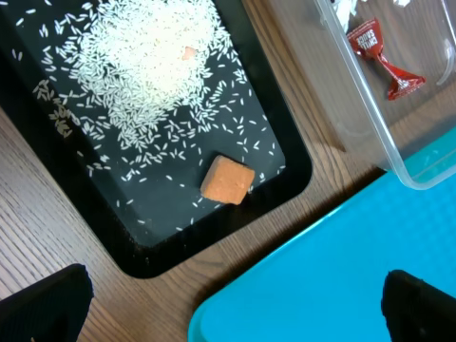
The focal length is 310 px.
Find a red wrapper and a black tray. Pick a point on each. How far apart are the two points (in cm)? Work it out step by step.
Red wrapper: pixel (366, 39), depth: about 27.7 cm
Black tray: pixel (153, 231), depth: about 29.2 cm
Gap in the image plane: about 26.3 cm
Depth gap = 29.2 - 27.7 = 1.5 cm
Total distance = sqrt(gap in the image plane^2 + depth gap^2) = sqrt(26.3^2 + 1.5^2) = 26.3 cm
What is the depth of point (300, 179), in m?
0.285
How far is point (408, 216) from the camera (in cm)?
35.1
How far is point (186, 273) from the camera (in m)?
0.312
